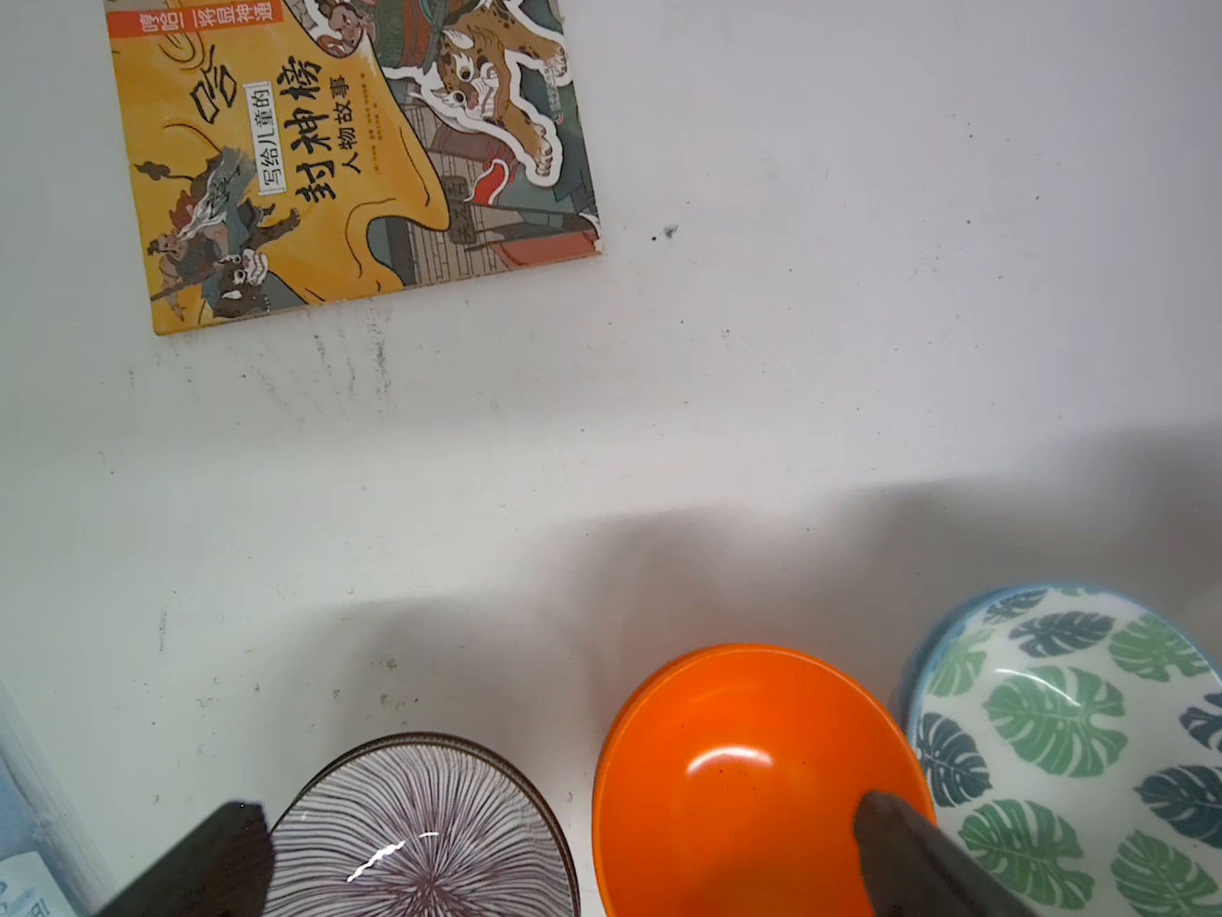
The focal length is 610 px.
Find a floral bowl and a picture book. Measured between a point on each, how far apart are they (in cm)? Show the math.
Floral bowl: at (1079, 732), depth ≈ 25.0 cm
Picture book: at (352, 111), depth ≈ 31.9 cm
Gap across the image ≈ 42.3 cm
Depth gap = 31.9 - 25.0 = 6.9 cm
Total distance = sqrt(gap across the image^2 + depth gap^2) = sqrt(42.3^2 + 6.9^2) = 42.9 cm
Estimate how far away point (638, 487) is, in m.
0.296
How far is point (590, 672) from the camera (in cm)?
28.2
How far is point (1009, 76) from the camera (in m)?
0.336
